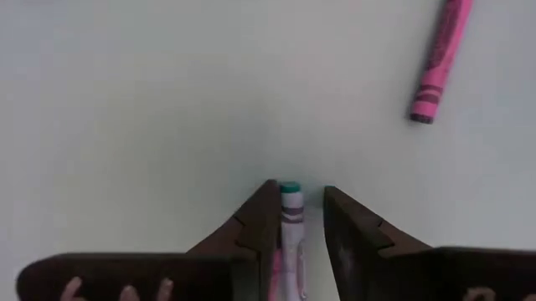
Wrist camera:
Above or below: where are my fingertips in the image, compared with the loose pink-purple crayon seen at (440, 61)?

Below.

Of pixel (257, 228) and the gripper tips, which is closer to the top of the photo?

The gripper tips.

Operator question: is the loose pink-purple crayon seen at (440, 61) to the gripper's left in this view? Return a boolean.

False

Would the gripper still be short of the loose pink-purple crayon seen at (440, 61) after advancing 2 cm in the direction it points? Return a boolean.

False

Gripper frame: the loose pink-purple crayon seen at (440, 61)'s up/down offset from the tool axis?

Up: 5.2 cm.

